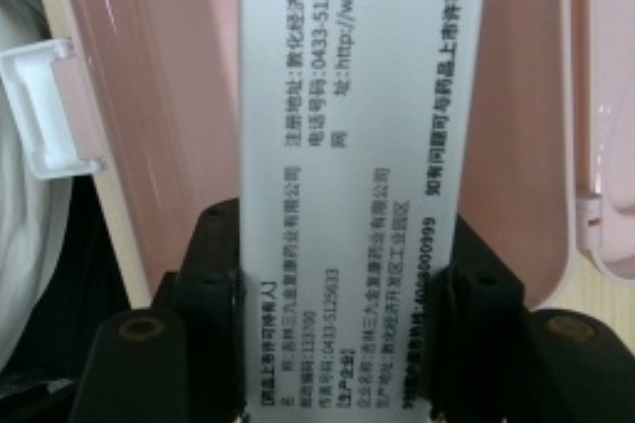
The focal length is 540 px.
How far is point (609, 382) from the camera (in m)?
0.06
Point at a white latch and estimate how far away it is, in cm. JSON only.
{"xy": [25, 65], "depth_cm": 18.5}
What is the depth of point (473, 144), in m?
0.25
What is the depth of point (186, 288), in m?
0.07
